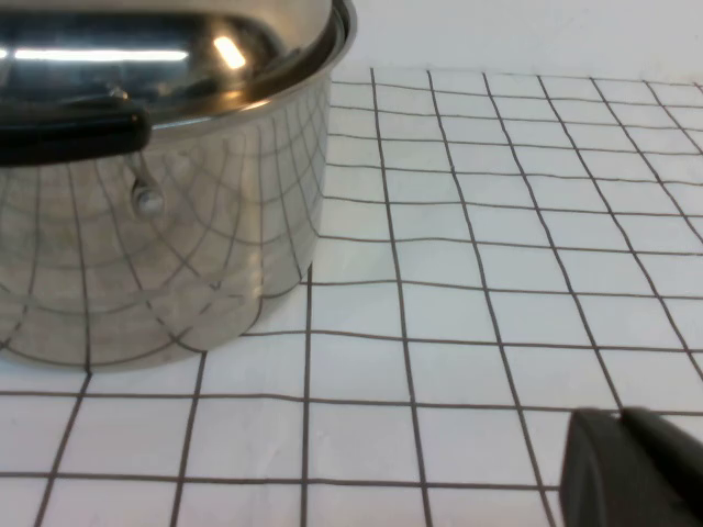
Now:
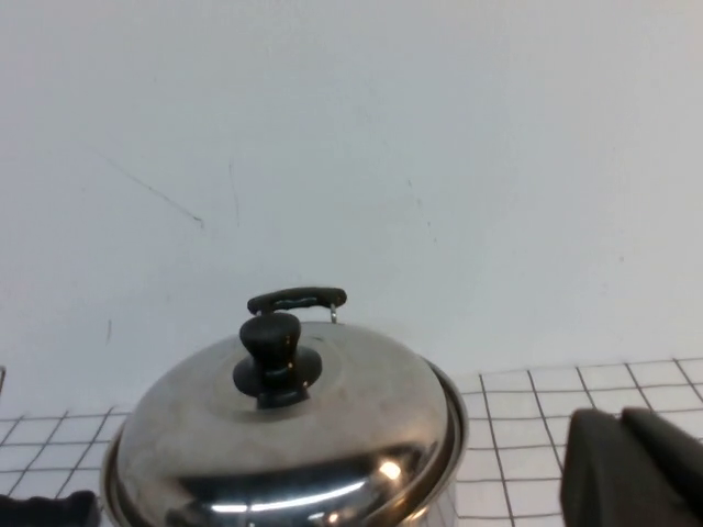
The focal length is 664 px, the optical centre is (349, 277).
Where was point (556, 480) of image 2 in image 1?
[442, 174]
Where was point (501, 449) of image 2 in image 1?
[385, 140]
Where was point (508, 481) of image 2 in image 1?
[388, 169]
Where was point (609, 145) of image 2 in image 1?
out of view
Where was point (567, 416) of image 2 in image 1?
[466, 118]
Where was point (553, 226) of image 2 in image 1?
out of view
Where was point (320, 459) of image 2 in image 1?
[123, 4]
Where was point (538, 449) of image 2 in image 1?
[429, 143]
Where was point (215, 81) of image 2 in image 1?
out of view
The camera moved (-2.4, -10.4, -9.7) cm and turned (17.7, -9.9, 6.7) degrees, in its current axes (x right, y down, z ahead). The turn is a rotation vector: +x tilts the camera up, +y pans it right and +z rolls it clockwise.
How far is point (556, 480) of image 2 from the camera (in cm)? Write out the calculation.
In image 1: (442, 174)
Lens distortion: small
With the camera's turn undone = (442, 174) rotated by (-17.7, 9.9, -6.7) degrees = (562, 363)
Shift in y = 363 - 480 = -117 px
Pixels from centre = 363 - 277 = 86 px
Depth = (focal length * move down - pixels from centre * move ahead) / shift = (664 * (-10.4) - 86 * (-9.7)) / (-117) = (-6905.6 - (-834.2)) / (-117) = -6071.4 / (-117) = 51.9 cm
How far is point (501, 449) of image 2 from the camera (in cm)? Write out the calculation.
In image 1: (385, 140)
Lens distortion: small
With the camera's turn undone = (385, 140) rotated by (-17.7, 9.9, -6.7) degrees = (497, 336)
Shift in y = 336 - 449 = -113 px
Pixels from centre = 336 - 277 = 59 px
Depth = (focal length * move down - pixels from centre * move ahead) / shift = (664 * (-10.4) - 59 * (-9.7)) / (-113) = (-6905.6 - (-572.3)) / (-113) = -6333.3 / (-113) = 56.0 cm
